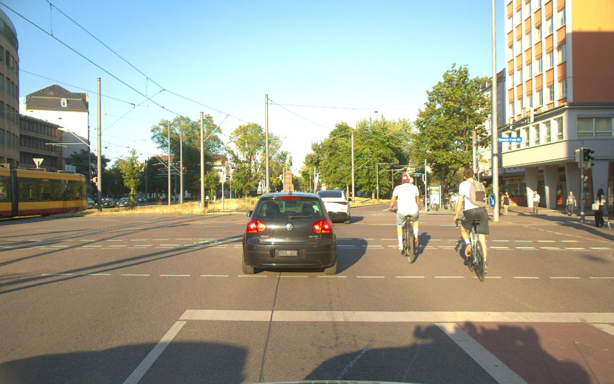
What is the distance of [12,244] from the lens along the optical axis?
15.0 m

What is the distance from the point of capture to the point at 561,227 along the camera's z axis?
2013 cm

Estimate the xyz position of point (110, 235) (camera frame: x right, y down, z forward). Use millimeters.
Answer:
(-6963, 1524, 17837)

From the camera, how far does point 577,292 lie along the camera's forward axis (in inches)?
313

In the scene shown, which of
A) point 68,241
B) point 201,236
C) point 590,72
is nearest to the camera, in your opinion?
point 68,241

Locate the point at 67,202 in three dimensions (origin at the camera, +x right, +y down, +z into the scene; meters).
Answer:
(-19.68, 1.04, 41.54)

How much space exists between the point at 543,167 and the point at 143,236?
43.1 meters

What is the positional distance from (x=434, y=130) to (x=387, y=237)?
38.4 m

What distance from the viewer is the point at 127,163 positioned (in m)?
49.7

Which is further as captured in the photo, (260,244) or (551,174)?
(551,174)

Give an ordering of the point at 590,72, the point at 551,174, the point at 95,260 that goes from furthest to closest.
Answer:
the point at 551,174, the point at 590,72, the point at 95,260

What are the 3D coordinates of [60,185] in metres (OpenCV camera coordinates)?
(-19.71, -0.28, 40.47)

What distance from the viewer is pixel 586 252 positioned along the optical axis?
515 inches

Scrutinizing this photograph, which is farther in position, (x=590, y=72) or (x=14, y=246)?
(x=590, y=72)

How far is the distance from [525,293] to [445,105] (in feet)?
160

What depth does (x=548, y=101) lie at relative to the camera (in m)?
45.2

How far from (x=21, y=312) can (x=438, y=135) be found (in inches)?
1976

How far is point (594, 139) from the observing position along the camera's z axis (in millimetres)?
41174

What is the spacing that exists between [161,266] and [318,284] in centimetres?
358

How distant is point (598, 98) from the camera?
41.5 m

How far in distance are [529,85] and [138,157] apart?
125 feet

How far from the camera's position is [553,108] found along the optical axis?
42.7 m

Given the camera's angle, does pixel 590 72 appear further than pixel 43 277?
Yes
